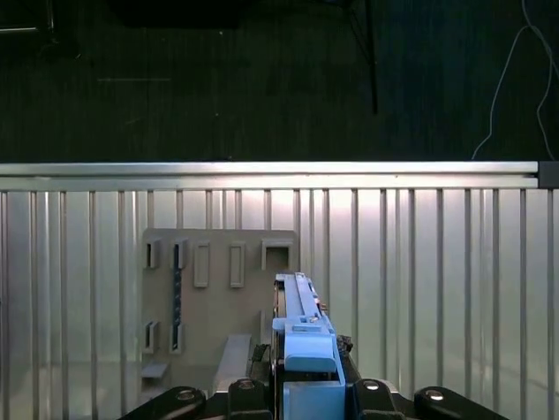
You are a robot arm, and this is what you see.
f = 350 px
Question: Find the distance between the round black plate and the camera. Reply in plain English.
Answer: I'd need a view that shows the round black plate, and this one doesn't.

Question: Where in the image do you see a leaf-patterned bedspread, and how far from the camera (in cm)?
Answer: I can't tell, because I don't see any leaf-patterned bedspread.

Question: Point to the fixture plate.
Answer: <219, 299>

